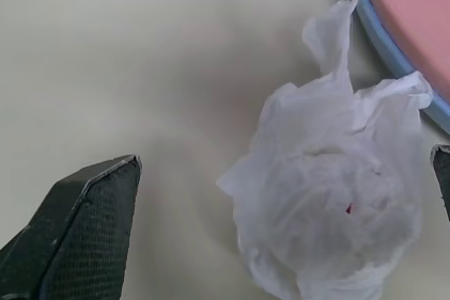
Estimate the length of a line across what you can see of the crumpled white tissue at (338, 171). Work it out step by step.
Physical size ≈ 6.5 cm
Edges: (270, 294), (390, 79)
Apparent size = √((390 − 270)² + (294 − 79)²) = 246 px
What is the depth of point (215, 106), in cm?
14.4
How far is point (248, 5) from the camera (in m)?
0.164
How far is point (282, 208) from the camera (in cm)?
9.8
